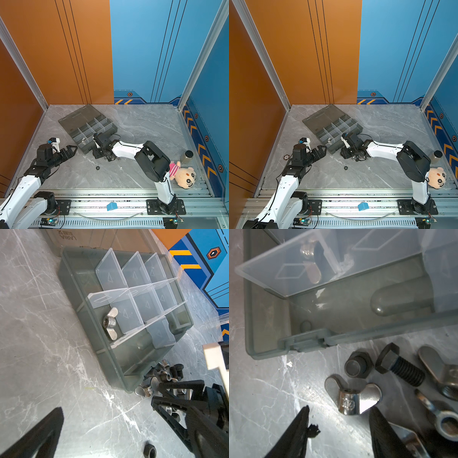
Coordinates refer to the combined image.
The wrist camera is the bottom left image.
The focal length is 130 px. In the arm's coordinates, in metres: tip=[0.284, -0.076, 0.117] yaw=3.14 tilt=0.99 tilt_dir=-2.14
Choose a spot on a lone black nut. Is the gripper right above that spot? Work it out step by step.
Lone black nut: pixel (150, 451)
Where the gripper would land: (73, 402)
Gap right in the image ≈ 0.136 m
Gap up in the image ≈ -0.081 m
Image right, in the arm's axes = (cos(yaw), sin(yaw)) = (cos(3.14), sin(3.14)) = (-1.000, 0.002)
Image up, in the arm's axes = (-sin(yaw), cos(yaw)) = (-0.002, -1.000)
Move = gap right * image right + gap up * image up = 0.136 * (-1.000, 0.002) + (-0.081) * (-0.002, -1.000) = (-0.136, 0.081) m
New position = tip + move = (0.284, -0.076) + (-0.136, 0.081) = (0.148, 0.005) m
Distance to move = sqrt((-0.136)^2 + 0.081^2) = 0.158 m
Lined up (within 0.02 m)? 0.158 >= 0.02, so no
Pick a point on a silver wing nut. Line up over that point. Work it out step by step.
Silver wing nut: pixel (110, 323)
Where the gripper would land: (73, 402)
Gap right in the image ≈ 0.039 m
Gap up in the image ≈ 0.111 m
Image right, in the arm's axes = (cos(yaw), sin(yaw)) = (cos(3.14), sin(3.14)) = (-1.000, 0.002)
Image up, in the arm's axes = (-sin(yaw), cos(yaw)) = (-0.002, -1.000)
Move = gap right * image right + gap up * image up = 0.039 * (-1.000, 0.002) + 0.111 * (-0.002, -1.000) = (-0.039, -0.111) m
New position = tip + move = (0.284, -0.076) + (-0.039, -0.111) = (0.245, -0.187) m
Distance to move = sqrt((-0.039)^2 + (-0.111)^2) = 0.118 m
Lined up to begin with (within 0.02 m)? 0.118 >= 0.02, so no
